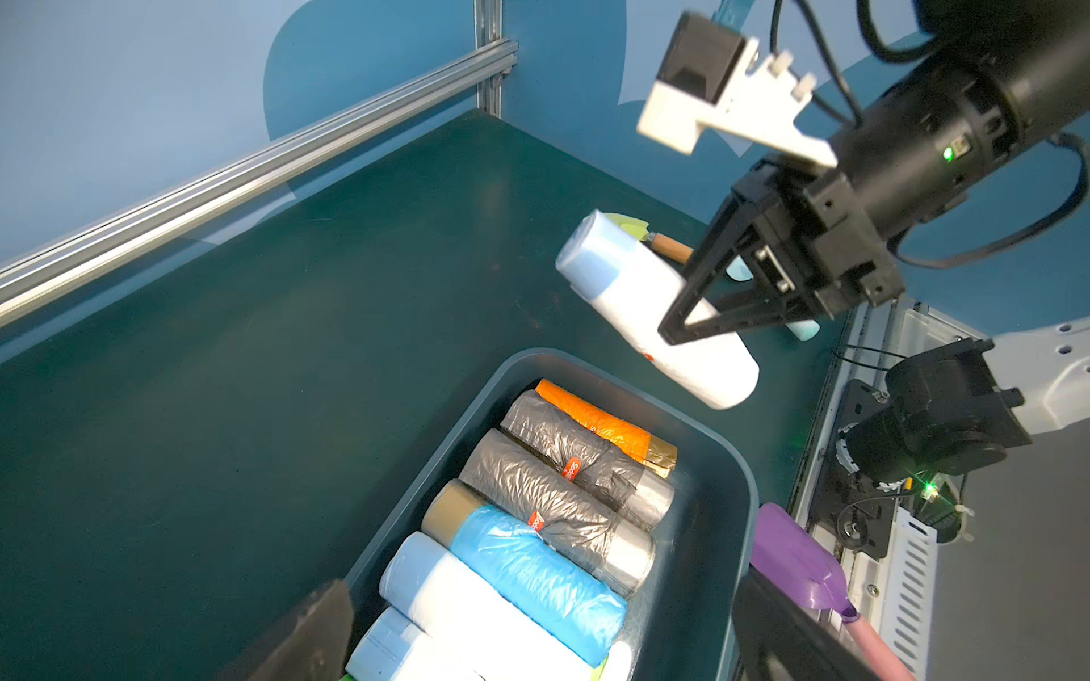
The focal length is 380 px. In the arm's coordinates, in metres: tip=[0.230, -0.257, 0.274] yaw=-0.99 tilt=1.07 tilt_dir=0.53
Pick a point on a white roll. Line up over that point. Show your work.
White roll: pixel (429, 585)
Going straight down, the gripper lands at: (511, 623)
Error right in the image: about -0.055 m
Error up in the image: about 0.020 m
Image right, in the arm's axes = (cos(yaw), sin(yaw)) = (cos(-0.99), sin(-0.99)) = (0.549, -0.836)
Image up, in the arm's axes = (-sin(yaw), cos(yaw)) = (0.836, 0.549)
Move = error right * image right + error up * image up = -0.055 * (0.549, -0.836) + 0.020 * (0.836, 0.549) = (-0.013, 0.057) m
Target = tip + move = (0.230, -0.257) + (-0.013, 0.057) = (0.217, -0.200) m
Distance to move = sqrt((-0.013)^2 + 0.057^2) = 0.058 m
Lined up before the move (within 0.02 m)? 0.058 >= 0.02, so no
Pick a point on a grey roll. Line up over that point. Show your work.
Grey roll: pixel (599, 540)
Going straight down, the gripper lands at: (511, 623)
Error right in the image: about 0.060 m
Error up in the image: about 0.046 m
Image right, in the arm's axes = (cos(yaw), sin(yaw)) = (cos(-0.99), sin(-0.99)) = (0.549, -0.836)
Image up, in the arm's axes = (-sin(yaw), cos(yaw)) = (0.836, 0.549)
Move = error right * image right + error up * image up = 0.060 * (0.549, -0.836) + 0.046 * (0.836, 0.549) = (0.071, -0.025) m
Target = tip + move = (0.230, -0.257) + (0.071, -0.025) = (0.301, -0.282) m
Distance to move = sqrt(0.071^2 + (-0.025)^2) = 0.075 m
Lined up before the move (within 0.02 m)? 0.075 >= 0.02, so no
